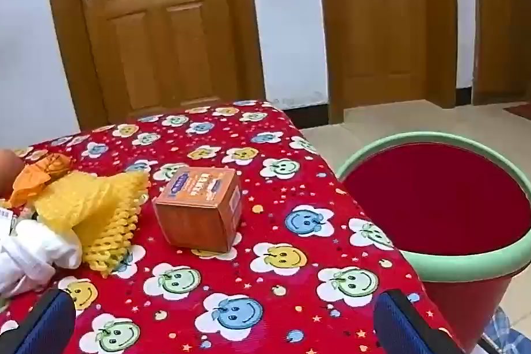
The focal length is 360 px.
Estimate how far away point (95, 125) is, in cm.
183.2
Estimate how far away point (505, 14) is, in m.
1.695
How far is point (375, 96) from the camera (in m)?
2.117
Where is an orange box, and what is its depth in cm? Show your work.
Location: (198, 209)
Opposite edges: (153, 203), (240, 212)
Span in pixels = √((240 − 153)² + (212 − 203)²) = 87 px
Physical span ≈ 6.2 cm
Distance = focal length × physical span ÷ span in pixels = 360 × 6.2 ÷ 87 = 25.7 cm
